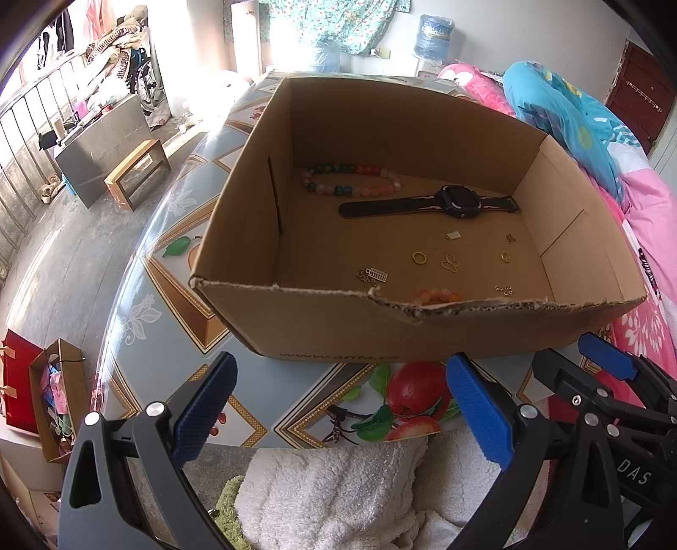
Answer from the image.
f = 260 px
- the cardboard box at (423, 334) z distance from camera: 10.2 centimeters
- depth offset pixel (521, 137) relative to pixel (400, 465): 3.4 centimeters
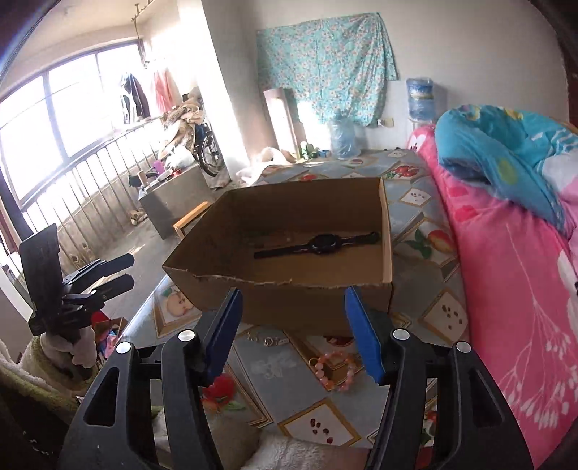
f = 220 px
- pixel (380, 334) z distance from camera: 7.3 centimeters
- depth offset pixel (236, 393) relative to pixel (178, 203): -114.6 centimeters
